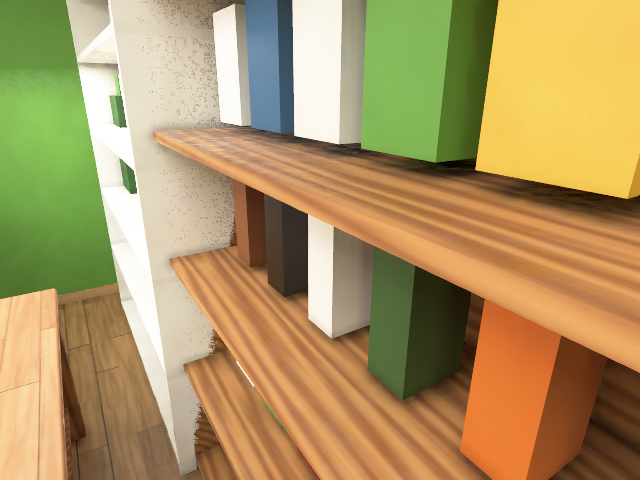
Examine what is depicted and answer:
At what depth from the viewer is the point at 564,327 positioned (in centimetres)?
28.4

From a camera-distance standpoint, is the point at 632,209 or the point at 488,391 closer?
the point at 632,209

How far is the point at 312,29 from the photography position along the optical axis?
0.819 metres

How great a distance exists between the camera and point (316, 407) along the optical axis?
2.651ft

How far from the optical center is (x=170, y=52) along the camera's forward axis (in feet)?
4.313

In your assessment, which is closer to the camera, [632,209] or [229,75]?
[632,209]

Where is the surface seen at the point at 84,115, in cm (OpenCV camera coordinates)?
(-174.2, -92.1, 301.1)

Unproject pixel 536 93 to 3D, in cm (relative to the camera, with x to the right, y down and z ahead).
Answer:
(24.9, -16.8, 46.8)

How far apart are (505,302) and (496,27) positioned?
0.359 meters

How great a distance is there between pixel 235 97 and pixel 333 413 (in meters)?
0.917

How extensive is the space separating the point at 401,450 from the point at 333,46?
74.7 centimetres

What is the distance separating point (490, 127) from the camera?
52.5cm

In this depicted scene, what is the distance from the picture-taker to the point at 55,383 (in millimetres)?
1267

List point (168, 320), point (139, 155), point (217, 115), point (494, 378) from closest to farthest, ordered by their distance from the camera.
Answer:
point (494, 378) → point (139, 155) → point (217, 115) → point (168, 320)

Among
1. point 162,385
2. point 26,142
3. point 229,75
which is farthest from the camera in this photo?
point 26,142

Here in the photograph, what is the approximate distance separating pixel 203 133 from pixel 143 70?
274 mm

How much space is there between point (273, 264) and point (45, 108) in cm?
262.9

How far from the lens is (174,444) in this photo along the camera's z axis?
1919 millimetres

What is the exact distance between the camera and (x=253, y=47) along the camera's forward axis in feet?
3.467

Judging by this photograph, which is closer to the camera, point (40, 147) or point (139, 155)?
point (139, 155)

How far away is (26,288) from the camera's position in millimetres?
3140

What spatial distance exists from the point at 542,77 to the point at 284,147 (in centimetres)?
62.9

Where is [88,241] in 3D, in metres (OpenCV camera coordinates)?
(-1.863, 0.012, 3.276)
